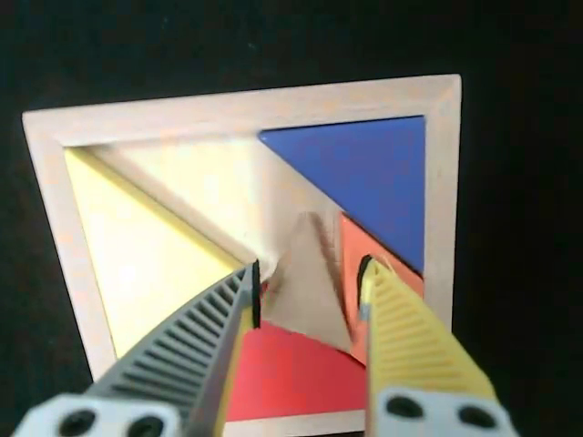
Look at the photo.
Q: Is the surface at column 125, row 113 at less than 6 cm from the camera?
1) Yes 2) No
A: 2
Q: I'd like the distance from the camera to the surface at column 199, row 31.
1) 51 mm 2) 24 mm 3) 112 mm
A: 3
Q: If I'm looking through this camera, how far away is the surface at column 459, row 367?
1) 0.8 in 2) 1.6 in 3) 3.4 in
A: 3
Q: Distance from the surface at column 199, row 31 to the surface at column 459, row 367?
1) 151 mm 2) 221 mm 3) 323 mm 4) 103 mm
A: 4
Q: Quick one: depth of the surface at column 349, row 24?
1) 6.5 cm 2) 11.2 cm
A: 2
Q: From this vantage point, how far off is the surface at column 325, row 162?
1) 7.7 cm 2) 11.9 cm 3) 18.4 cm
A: 2
